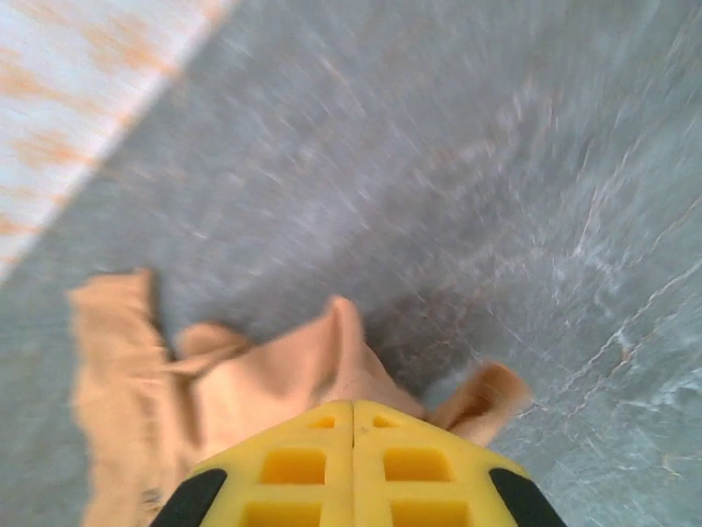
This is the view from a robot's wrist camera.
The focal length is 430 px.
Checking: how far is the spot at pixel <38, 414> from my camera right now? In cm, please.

around 48.4 cm

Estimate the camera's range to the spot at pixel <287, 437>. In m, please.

around 0.073 m

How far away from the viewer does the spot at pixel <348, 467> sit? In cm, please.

around 6.4 cm

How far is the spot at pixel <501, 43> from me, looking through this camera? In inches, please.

around 9.1 in

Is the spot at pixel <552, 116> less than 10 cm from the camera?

no

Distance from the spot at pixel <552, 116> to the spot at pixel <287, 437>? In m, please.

around 0.211 m

